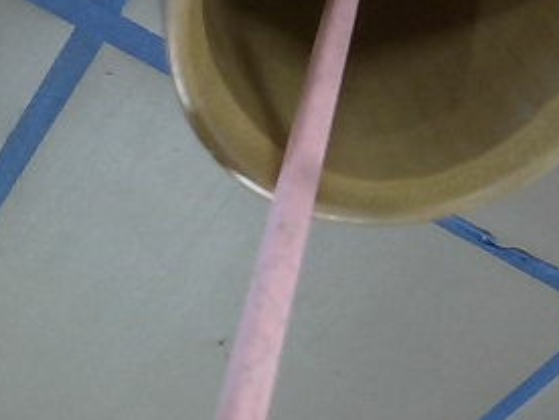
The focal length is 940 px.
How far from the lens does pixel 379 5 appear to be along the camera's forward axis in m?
0.24

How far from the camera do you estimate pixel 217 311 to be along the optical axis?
1.179 ft

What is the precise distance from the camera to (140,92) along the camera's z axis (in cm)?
29.9

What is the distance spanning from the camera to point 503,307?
38.2 centimetres

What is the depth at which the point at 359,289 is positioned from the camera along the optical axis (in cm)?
36.4

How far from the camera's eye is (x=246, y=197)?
0.33 meters

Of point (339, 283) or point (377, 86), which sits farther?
point (339, 283)

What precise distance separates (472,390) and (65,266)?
18.2 cm

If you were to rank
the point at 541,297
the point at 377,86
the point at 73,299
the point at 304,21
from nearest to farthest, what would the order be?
the point at 377,86
the point at 304,21
the point at 73,299
the point at 541,297

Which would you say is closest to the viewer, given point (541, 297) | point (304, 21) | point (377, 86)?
point (377, 86)

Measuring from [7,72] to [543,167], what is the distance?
6.88 inches

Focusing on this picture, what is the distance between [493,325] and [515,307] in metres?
0.01

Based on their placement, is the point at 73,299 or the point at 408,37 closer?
the point at 408,37

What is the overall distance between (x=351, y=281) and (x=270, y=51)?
160mm

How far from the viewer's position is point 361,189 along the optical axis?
0.18 meters

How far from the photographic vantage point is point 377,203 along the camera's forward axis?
180mm

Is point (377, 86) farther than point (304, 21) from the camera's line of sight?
No

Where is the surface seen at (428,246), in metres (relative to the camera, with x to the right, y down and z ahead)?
(0.054, 0.014, 0.357)

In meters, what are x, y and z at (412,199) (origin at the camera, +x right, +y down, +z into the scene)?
(0.024, -0.002, 0.181)

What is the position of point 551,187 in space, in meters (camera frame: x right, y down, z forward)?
(0.095, -0.008, 0.349)

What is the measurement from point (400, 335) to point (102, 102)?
0.16 meters

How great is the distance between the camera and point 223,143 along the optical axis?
167 millimetres

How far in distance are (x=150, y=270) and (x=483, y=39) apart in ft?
0.57
